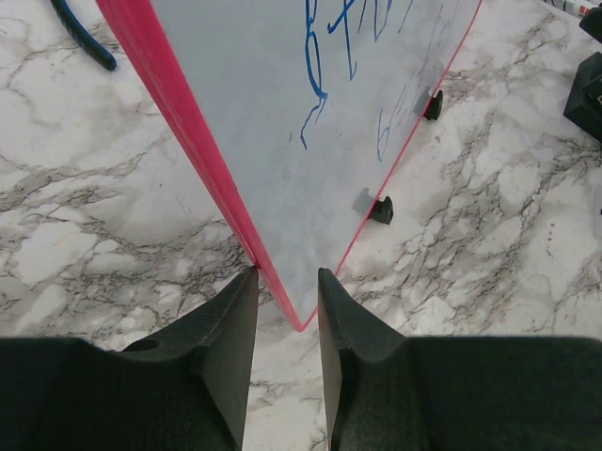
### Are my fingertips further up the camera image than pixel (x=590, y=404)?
yes

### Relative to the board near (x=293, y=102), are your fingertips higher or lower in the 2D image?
lower

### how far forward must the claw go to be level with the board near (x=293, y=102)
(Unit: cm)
2.2

